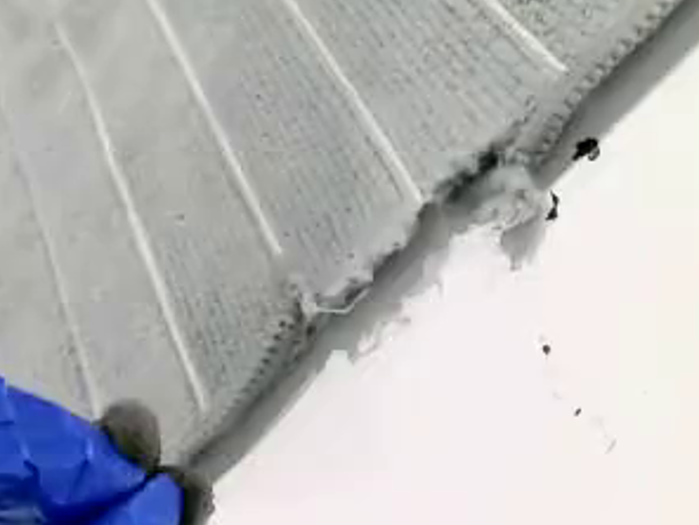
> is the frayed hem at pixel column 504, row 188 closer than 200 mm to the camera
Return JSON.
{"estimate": true}
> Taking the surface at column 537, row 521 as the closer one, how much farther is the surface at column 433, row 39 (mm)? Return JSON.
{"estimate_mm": 41}
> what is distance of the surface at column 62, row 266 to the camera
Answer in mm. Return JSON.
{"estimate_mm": 224}
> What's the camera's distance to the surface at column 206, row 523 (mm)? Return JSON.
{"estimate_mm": 167}
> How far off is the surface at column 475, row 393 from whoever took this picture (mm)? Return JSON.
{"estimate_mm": 144}
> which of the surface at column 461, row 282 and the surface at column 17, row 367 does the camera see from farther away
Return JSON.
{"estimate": "surface at column 17, row 367"}
